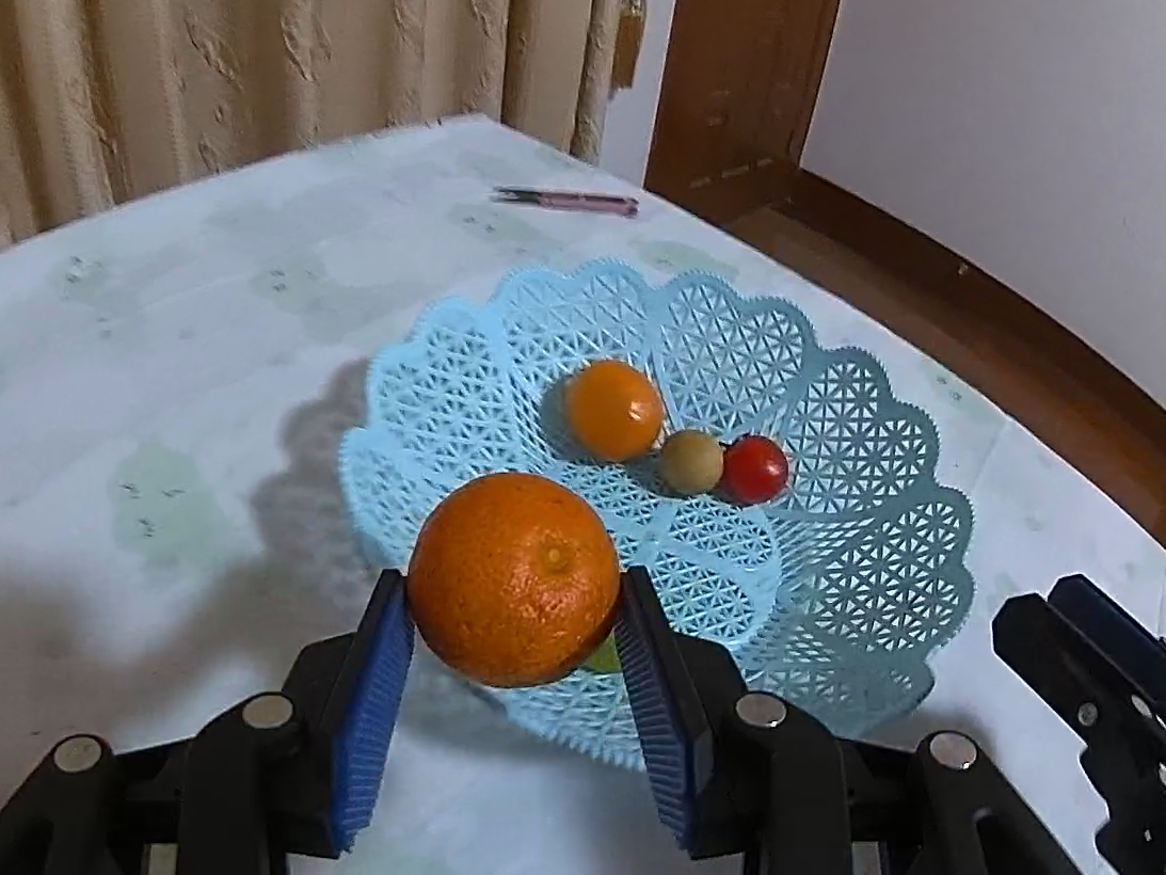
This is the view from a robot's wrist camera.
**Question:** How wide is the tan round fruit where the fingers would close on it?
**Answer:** 2.5 centimetres

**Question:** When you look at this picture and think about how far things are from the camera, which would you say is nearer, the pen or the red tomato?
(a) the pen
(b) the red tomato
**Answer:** (b)

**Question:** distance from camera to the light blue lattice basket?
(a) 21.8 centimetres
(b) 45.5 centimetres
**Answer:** (a)

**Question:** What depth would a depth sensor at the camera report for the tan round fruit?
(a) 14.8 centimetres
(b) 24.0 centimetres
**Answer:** (b)

